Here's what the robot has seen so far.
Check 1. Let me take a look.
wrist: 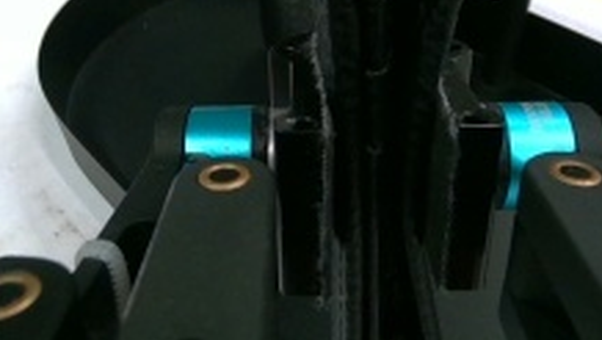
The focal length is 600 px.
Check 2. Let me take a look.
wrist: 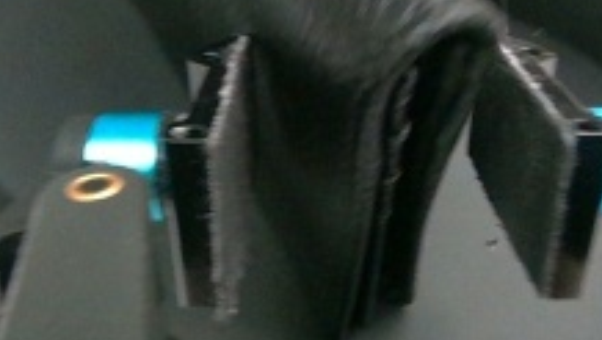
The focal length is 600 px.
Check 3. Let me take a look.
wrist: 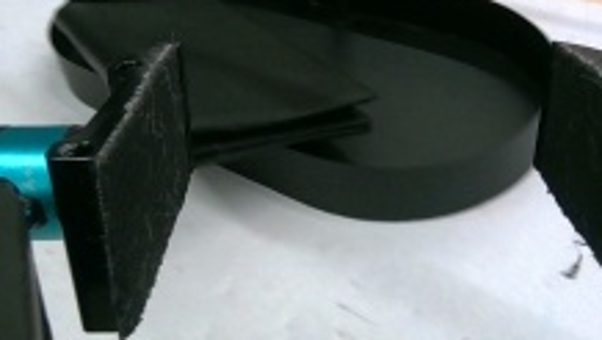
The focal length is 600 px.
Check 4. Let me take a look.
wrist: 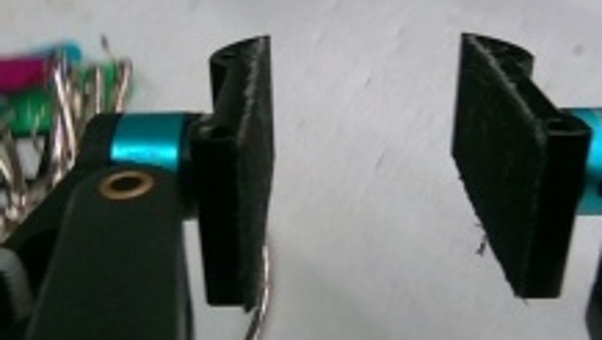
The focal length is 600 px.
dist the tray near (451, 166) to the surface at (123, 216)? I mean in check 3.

That's roughly 6.6 inches.

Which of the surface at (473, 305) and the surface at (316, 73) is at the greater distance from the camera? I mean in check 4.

Farther: the surface at (316, 73)

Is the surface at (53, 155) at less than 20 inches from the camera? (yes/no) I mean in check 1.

Yes

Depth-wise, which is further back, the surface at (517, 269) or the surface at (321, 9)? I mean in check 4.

the surface at (321, 9)

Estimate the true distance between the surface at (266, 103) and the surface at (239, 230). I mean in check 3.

It comes to 2.1 inches.

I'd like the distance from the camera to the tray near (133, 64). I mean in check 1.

Maybe 10.1 inches.

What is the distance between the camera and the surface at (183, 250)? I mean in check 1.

Approximately 2.5 inches.

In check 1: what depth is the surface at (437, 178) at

Roughly 3.4 inches.

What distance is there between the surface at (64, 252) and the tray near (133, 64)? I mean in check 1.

That's roughly 3.8 inches.

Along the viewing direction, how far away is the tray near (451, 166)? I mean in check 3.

Somewhere near 9.0 inches.

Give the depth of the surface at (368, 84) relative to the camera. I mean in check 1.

3.1 inches, roughly.

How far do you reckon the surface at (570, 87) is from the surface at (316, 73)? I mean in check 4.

~3.3 inches

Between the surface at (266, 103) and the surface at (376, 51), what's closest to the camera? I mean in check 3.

It looks like the surface at (266, 103) is nearer.

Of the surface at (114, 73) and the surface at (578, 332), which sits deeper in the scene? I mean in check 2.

The surface at (114, 73), it's more distant.

